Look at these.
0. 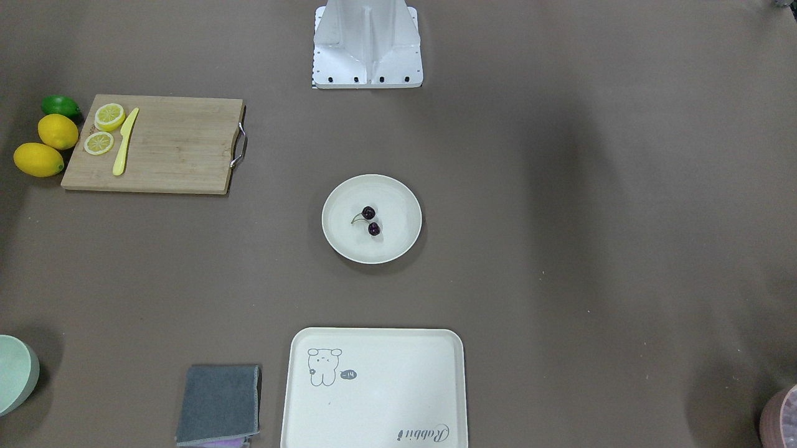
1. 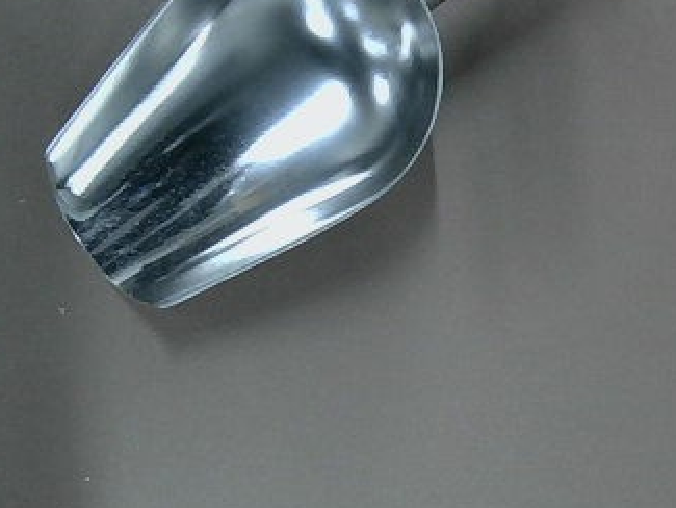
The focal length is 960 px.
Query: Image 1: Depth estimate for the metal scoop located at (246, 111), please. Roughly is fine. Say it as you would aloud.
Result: thirteen inches
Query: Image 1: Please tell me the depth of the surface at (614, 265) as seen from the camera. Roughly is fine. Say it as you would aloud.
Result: fifteen inches
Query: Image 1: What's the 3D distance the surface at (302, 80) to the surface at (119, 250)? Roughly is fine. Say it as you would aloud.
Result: four inches
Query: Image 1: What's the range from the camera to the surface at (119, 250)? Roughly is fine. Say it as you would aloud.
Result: fourteen inches
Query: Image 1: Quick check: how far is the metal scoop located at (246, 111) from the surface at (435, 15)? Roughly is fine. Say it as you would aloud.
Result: three inches
